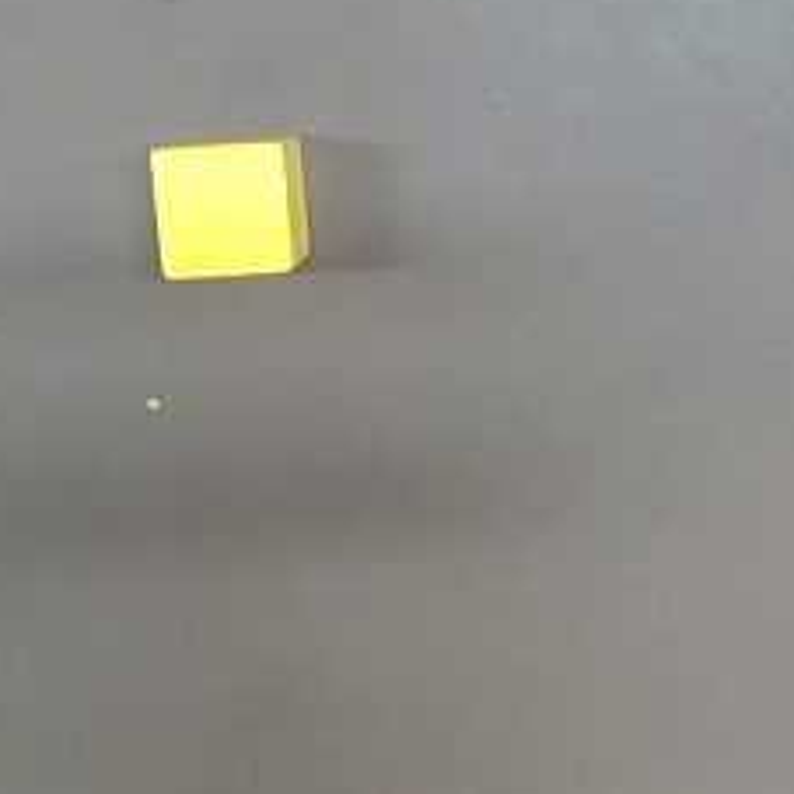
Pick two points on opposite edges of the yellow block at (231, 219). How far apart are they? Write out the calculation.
Physical size ≈ 4.8 cm
Edges: (225, 146), (236, 275)
Size in pixels = √((236 - 225)² + (275 - 146)²) = 129 px
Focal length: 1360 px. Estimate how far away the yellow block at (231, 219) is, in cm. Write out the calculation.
Distance = focal length · physical size / size in pixels = 1360 · 4.8 / 129 = 50.6 cm
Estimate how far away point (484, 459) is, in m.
0.576
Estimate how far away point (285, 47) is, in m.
0.546
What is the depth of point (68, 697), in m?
0.599
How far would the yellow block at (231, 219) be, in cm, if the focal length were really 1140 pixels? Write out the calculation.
Distance = focal length · physical size / size in pixels = 1140 · 4.8 / 129 = 42.4 cm
